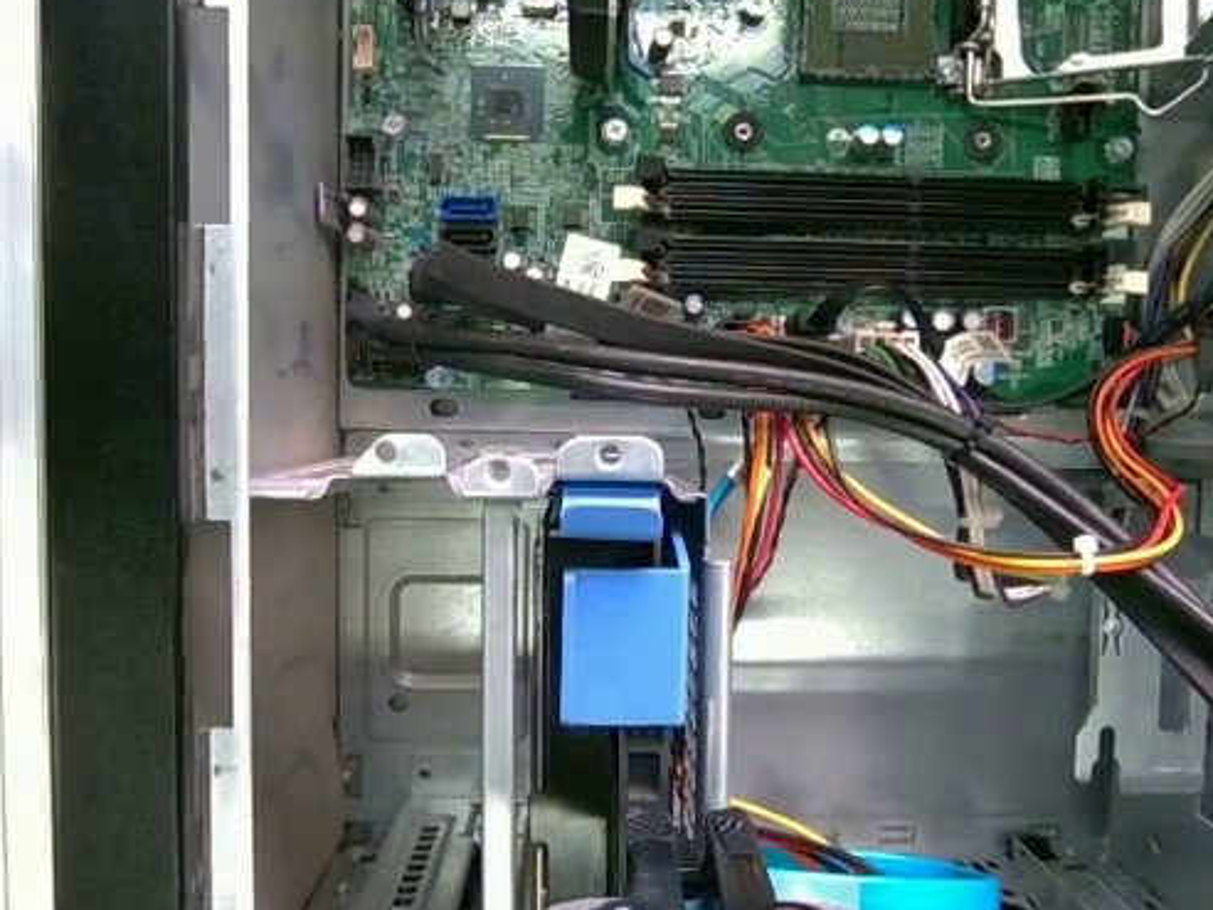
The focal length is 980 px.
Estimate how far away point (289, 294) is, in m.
0.253
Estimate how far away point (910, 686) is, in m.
0.328
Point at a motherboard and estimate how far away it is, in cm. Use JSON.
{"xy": [659, 90], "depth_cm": 29.8}
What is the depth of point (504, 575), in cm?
16.3
